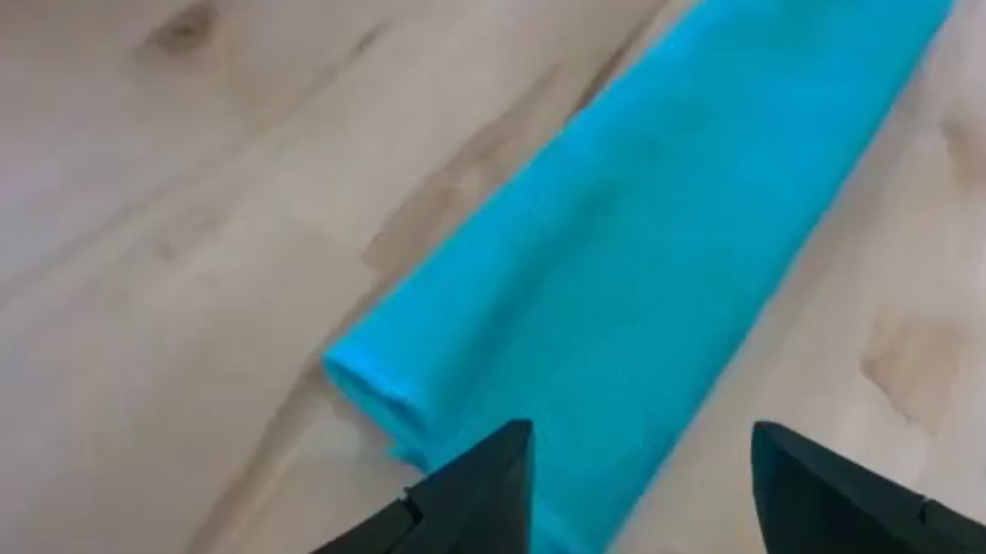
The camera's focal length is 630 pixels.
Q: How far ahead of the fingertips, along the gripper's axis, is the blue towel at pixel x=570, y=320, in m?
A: About 0.049 m
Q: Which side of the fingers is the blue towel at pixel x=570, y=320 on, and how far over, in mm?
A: Left 14 mm
